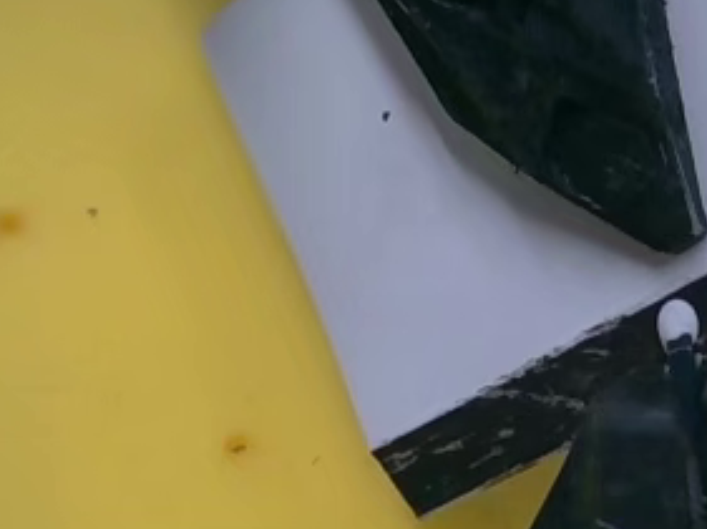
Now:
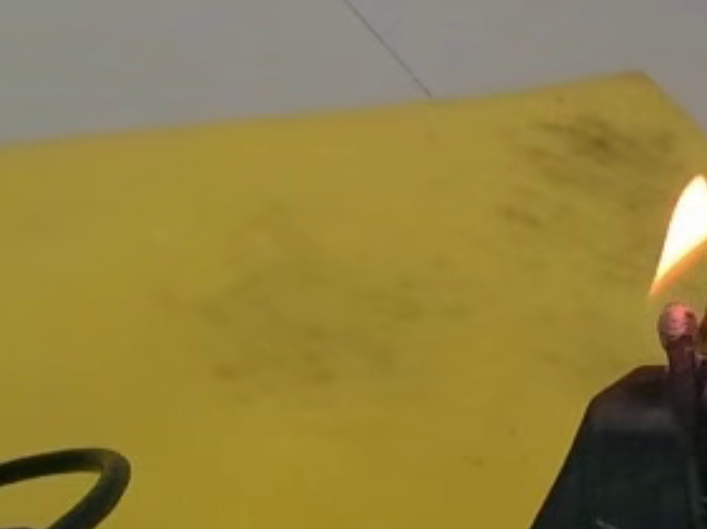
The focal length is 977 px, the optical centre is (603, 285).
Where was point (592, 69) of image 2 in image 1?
out of view
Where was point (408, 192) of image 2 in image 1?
out of view
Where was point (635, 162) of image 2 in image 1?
out of view
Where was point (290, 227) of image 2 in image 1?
out of view
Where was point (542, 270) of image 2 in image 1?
out of view
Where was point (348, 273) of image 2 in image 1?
out of view
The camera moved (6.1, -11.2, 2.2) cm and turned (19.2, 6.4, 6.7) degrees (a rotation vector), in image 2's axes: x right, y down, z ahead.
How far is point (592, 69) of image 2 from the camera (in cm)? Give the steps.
Same point in image 1: out of view, so can't triangulate
Depth ≈ 55.5 cm
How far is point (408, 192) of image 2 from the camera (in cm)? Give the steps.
Same point in image 1: out of view, so can't triangulate
Depth ≈ 40.5 cm
